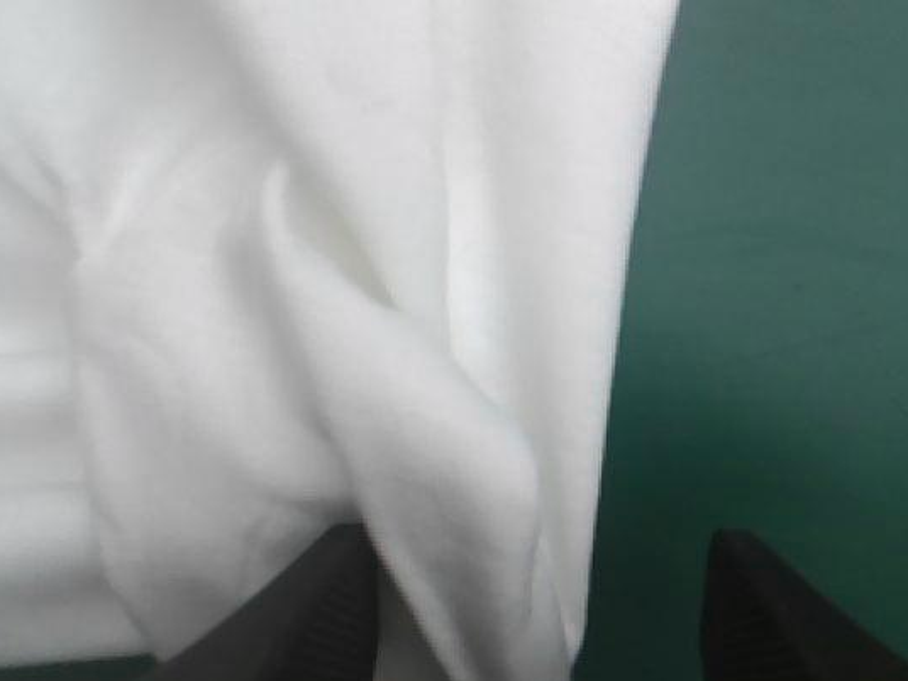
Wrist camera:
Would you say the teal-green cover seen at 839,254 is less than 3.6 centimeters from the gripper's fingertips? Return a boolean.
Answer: False
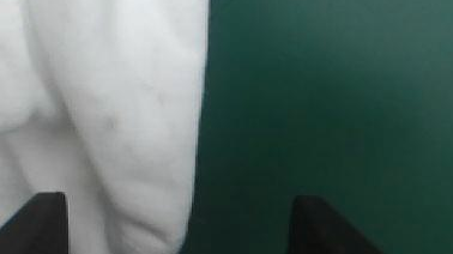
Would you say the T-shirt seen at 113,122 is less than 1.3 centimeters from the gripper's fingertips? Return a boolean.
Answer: False
